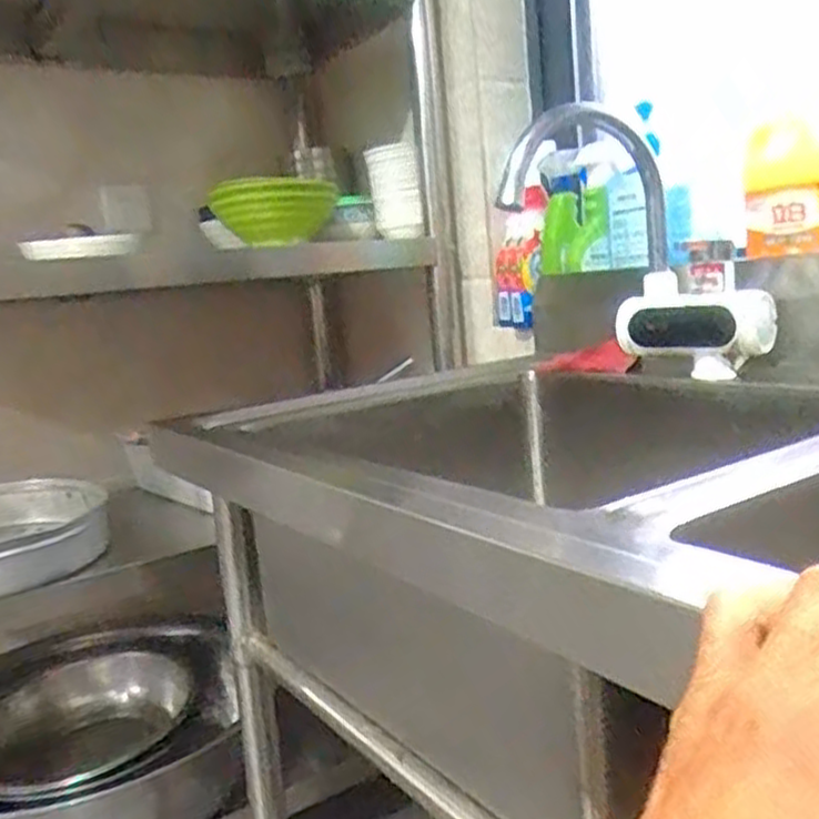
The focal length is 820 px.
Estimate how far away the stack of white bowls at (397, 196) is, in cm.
128.5
